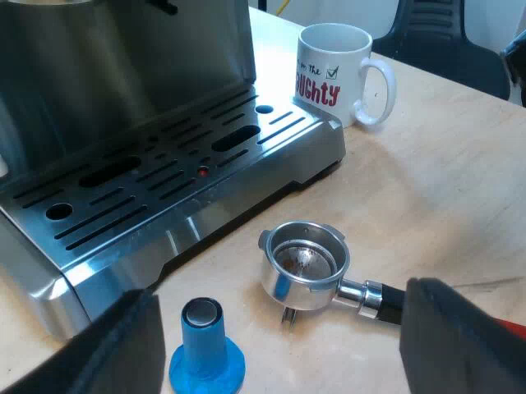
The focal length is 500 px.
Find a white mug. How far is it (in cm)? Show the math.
Pixel: (337, 72)
Edges: (296, 72), (394, 79)
Size in pixels = √((394 − 296)² + (79 − 72)²) = 98 px
Physical size ≈ 10.9 cm
Depth = focal length × physical size ÷ size in pixels = 500 × 10.9 ÷ 98 = 55.6 cm
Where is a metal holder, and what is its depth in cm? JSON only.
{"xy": [306, 264], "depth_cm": 36.1}
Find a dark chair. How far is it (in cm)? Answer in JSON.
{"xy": [448, 33], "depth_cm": 113.4}
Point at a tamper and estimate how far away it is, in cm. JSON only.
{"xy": [205, 345], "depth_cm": 29.7}
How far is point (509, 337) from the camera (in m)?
0.09
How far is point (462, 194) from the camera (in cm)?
50.0
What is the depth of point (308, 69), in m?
0.55
